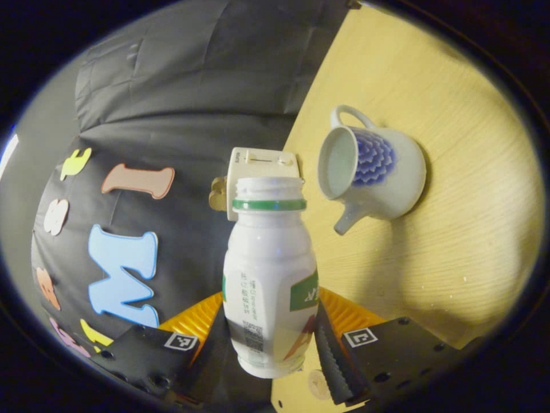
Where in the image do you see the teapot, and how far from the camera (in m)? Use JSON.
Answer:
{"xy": [374, 172], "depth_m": 0.112}

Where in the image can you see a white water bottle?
(270,258)

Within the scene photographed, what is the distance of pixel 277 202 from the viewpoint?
8.4cm

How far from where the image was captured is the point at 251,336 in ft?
0.27

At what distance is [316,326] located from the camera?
0.09m

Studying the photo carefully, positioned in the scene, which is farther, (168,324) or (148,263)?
(148,263)

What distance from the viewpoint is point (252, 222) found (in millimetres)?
86

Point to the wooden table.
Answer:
(471, 229)

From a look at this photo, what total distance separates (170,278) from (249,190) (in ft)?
1.56

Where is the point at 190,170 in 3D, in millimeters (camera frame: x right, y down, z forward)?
(-299, -146, 582)

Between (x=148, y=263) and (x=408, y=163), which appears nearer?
(x=408, y=163)

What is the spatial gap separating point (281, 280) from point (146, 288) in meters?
0.51

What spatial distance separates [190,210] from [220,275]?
24.0 cm

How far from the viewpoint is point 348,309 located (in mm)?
93

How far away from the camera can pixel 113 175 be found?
19.53 inches

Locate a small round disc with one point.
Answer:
[319,384]

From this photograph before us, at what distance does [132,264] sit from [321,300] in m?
0.53

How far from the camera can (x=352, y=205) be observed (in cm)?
13.7

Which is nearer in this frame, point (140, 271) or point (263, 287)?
point (263, 287)

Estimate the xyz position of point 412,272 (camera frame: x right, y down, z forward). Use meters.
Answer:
(0.130, 0.068, 0.122)

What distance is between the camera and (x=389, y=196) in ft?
0.39
